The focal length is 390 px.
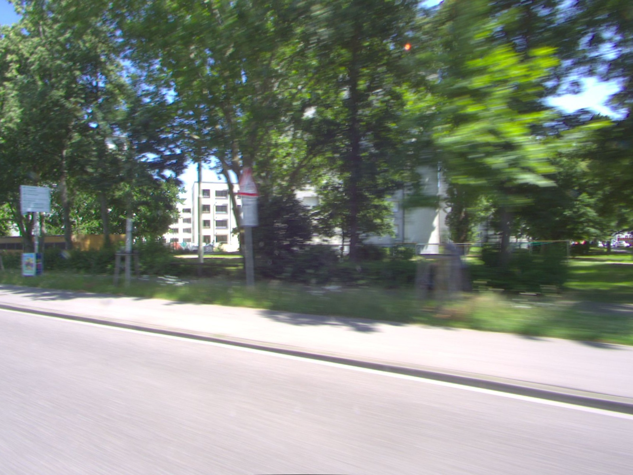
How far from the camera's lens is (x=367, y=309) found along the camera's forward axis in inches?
312

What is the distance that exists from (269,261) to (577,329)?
10.0 metres

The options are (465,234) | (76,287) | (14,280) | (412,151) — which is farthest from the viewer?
(465,234)

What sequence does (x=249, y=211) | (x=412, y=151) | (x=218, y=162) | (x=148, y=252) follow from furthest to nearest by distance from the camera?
(x=218, y=162), (x=148, y=252), (x=249, y=211), (x=412, y=151)

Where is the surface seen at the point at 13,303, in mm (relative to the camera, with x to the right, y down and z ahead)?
(-8000, 1665, 9898)

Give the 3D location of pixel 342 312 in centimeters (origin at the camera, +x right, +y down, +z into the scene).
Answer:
(53, 146, 787)

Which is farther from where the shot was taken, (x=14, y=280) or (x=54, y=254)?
(x=54, y=254)

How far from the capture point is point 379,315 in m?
7.64

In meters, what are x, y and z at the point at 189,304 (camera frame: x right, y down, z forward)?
(-3.16, 1.60, 9.50)

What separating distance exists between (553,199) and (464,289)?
3.37 meters

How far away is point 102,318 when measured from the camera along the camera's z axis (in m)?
7.86

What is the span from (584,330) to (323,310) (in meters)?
4.47

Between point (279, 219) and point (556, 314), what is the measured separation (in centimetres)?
957

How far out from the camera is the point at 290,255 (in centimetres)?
1410

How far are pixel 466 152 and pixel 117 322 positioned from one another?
7.32 m

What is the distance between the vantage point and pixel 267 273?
14748 mm

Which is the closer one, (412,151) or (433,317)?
(433,317)

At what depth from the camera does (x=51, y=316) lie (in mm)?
8571

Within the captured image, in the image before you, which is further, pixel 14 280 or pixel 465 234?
pixel 465 234

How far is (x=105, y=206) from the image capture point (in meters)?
20.8

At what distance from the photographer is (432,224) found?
1878 inches

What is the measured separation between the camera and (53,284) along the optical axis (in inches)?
526

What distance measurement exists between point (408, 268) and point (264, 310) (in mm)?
5377
